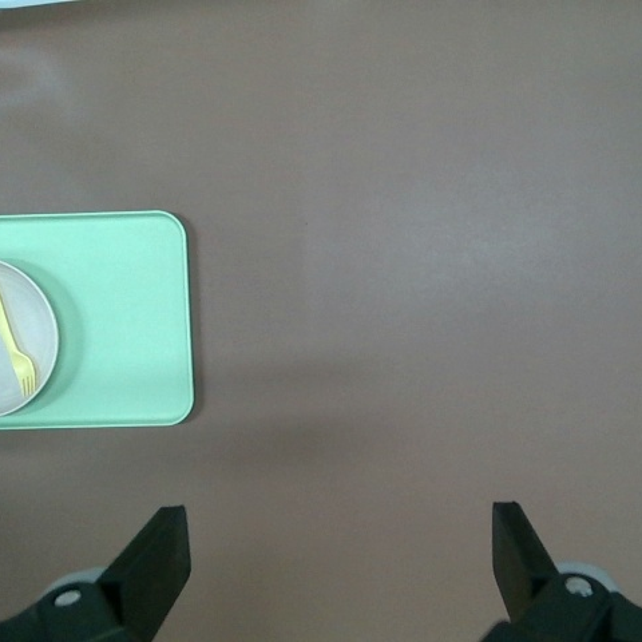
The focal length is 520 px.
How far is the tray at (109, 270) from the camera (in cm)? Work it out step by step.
Physical size ≈ 26.6 cm
Edge pixels: (63, 215), (69, 427)
Size in the image = √((69 − 63)² + (427 − 215)²) = 212 px
Distance = focal length × physical size / size in the image = 520 × 26.6 / 212 = 65.2 cm
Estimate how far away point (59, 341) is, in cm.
64.2
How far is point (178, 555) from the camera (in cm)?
14.2
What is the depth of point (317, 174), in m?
0.63
